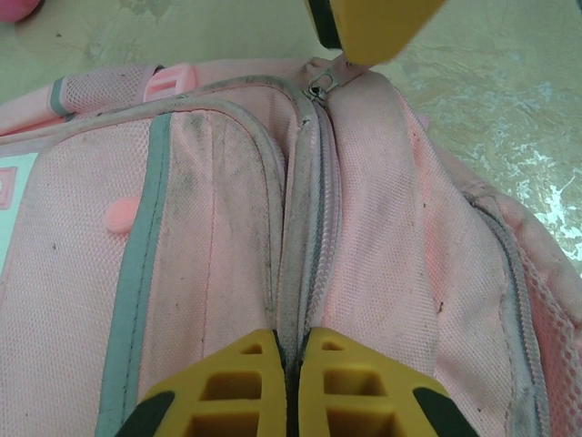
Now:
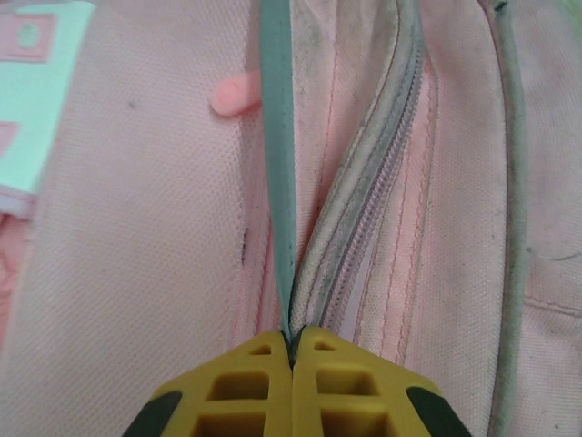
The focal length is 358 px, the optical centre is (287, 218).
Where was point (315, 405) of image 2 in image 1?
on the gripper
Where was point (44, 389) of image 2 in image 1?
out of view
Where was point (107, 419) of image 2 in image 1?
out of view
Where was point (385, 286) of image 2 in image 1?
hidden
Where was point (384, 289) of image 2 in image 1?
hidden
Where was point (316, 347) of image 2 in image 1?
on the gripper
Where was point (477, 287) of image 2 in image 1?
hidden
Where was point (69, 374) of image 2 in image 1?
out of view
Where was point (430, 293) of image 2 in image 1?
hidden
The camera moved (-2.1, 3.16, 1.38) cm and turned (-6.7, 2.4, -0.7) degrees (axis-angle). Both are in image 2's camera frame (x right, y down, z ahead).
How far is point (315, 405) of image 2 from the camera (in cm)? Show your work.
Match in image 1: it moves with the camera, so can't triangulate
Estimated depth ≈ 5.8 cm
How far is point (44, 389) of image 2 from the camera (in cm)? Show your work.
Match in image 1: out of view, so can't triangulate
Estimated depth ≈ 11.9 cm
